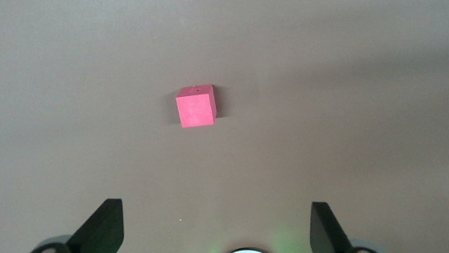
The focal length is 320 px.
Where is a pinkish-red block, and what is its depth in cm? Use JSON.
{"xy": [195, 100], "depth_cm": 56.4}
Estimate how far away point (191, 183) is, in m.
0.684
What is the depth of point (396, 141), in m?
0.645
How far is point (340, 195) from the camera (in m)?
0.686
